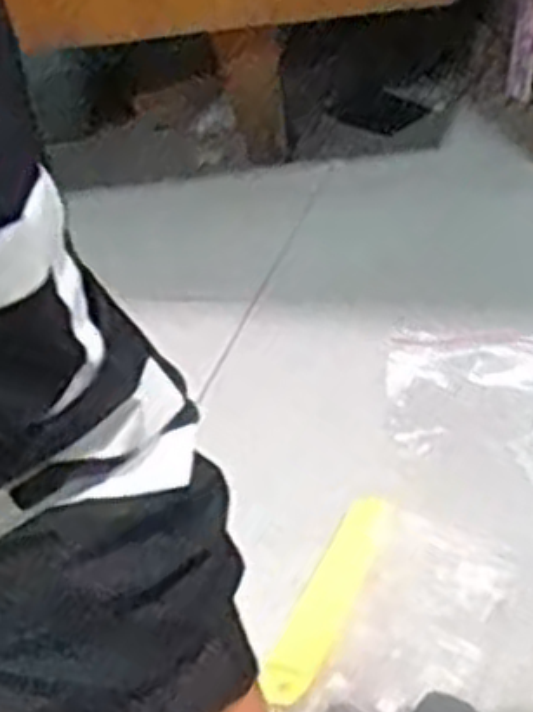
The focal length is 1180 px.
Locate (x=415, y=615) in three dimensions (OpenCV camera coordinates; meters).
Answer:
(0.075, 0.129, 0.590)

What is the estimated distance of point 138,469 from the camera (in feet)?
0.86

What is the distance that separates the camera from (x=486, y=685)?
1.736 ft

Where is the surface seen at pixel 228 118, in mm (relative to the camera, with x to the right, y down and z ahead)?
(-33, -210, 1044)

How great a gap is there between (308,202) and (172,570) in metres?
0.70

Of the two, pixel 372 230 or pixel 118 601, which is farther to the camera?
pixel 372 230

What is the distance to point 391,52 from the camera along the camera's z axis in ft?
3.39

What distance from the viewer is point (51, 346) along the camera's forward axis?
0.24 meters

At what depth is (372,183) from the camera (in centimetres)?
95.5

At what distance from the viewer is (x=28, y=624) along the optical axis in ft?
0.85

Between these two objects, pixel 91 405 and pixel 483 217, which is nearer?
pixel 91 405

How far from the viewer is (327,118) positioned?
1.02m

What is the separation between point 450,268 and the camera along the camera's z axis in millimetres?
862

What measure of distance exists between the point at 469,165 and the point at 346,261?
0.14 meters

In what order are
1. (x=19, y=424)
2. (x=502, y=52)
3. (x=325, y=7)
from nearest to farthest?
(x=19, y=424), (x=325, y=7), (x=502, y=52)

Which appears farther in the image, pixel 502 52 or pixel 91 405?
pixel 502 52

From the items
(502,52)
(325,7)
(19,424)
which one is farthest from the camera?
(502,52)

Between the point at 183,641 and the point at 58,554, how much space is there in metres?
0.03

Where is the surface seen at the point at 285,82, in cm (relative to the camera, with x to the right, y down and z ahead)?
(1.7, -23.9, 102.3)

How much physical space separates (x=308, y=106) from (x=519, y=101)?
0.604 ft

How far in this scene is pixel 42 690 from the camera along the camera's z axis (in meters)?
0.26

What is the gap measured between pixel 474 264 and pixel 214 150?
299 millimetres
